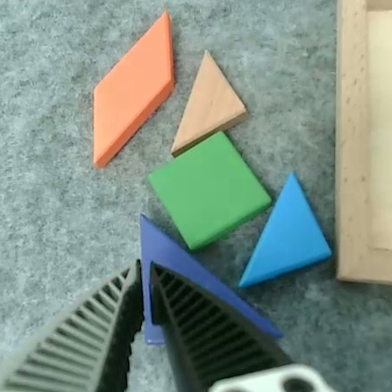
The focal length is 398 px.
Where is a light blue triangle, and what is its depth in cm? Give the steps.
Position in the image: (285, 237)
Edge pixels: (264, 228), (326, 257)
Apparent size = sqrt((326 - 264)^2 + (257 - 228)^2) = 68 px
Real size: about 2.2 cm
Distance = focal length * real size / apparent size = 398 * 2.2 / 68 = 12.9 cm
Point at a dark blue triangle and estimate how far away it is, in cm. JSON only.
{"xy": [160, 245], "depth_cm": 13.8}
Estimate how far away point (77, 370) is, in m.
0.08
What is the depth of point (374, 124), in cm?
14.5
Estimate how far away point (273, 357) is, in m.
0.08
